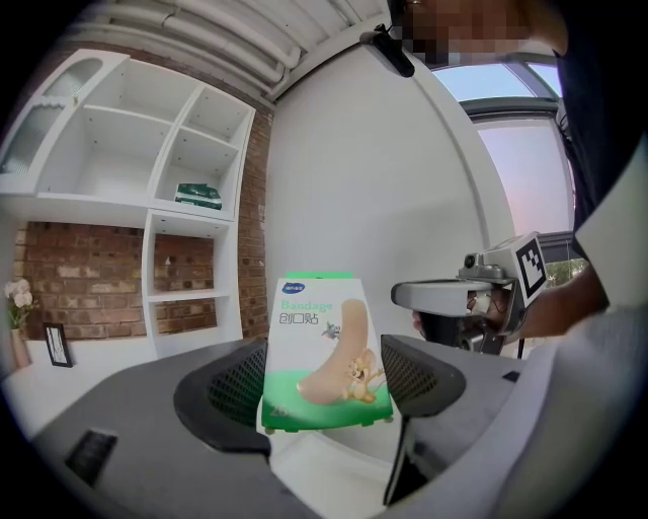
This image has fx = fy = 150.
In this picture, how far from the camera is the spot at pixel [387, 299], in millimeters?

About 504 mm.

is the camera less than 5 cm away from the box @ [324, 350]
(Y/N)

N

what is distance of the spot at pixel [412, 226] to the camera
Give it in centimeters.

46.7 cm.

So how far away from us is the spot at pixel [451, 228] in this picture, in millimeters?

About 395 mm from the camera.

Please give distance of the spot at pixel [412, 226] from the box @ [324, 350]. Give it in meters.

roughly 0.512 m

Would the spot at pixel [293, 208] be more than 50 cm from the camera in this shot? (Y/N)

Y

